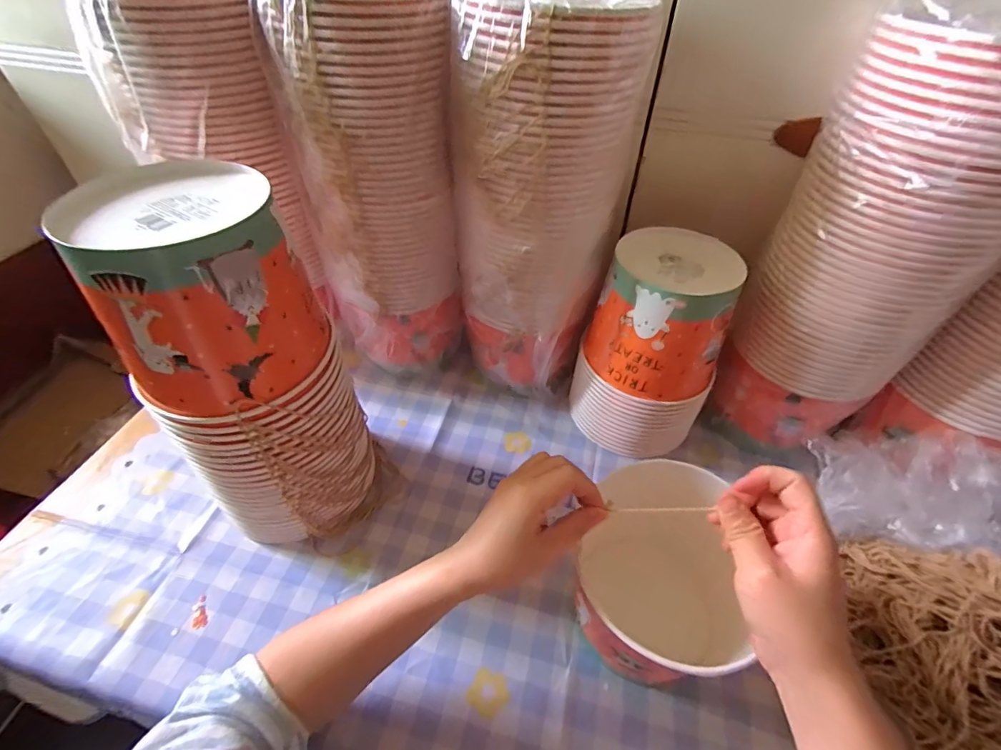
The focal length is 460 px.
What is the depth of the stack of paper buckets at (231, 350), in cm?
40.5
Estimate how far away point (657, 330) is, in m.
0.469
